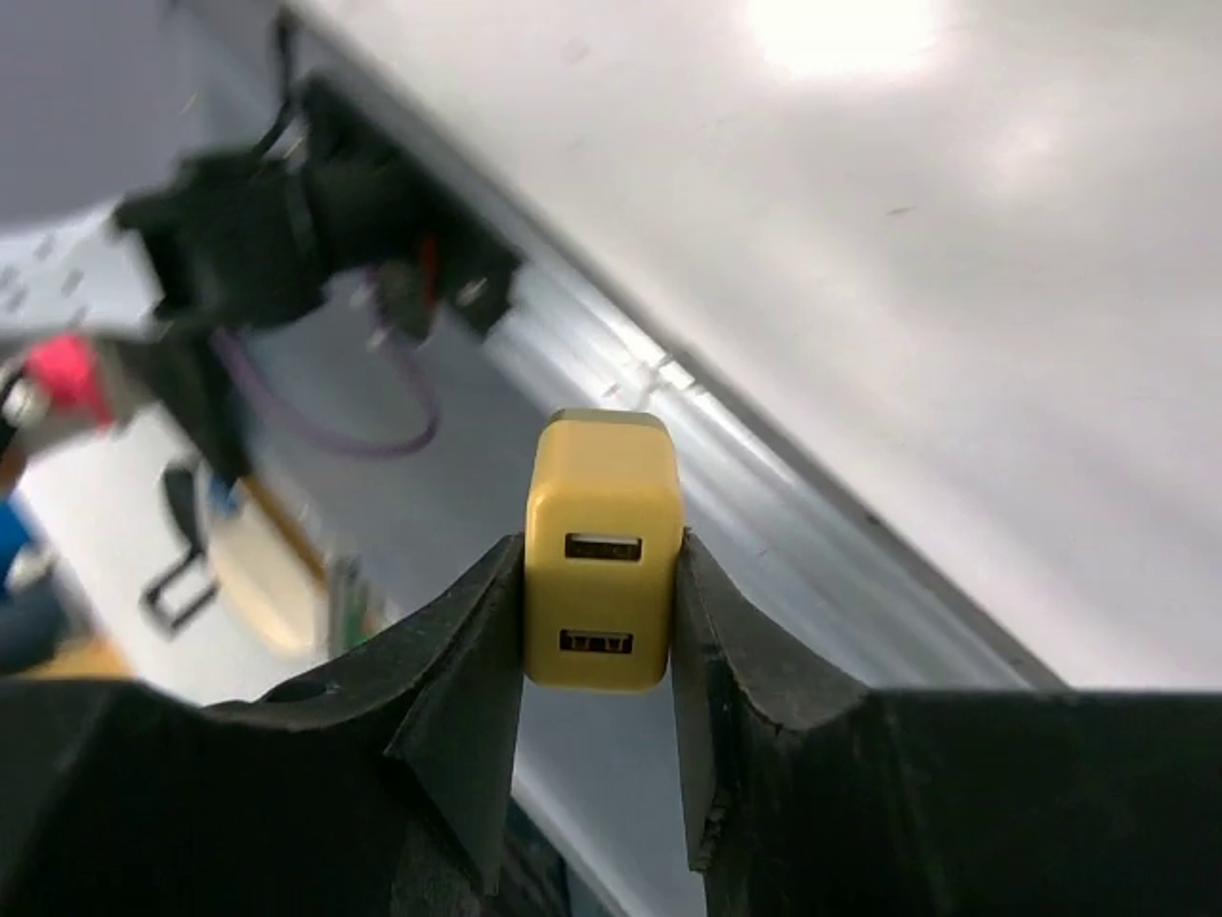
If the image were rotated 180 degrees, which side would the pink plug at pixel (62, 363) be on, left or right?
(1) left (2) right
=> (2)
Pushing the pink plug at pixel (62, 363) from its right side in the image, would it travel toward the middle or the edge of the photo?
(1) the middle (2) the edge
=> (2)
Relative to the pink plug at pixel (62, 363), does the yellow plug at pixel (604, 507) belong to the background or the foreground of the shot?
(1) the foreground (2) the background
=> (1)
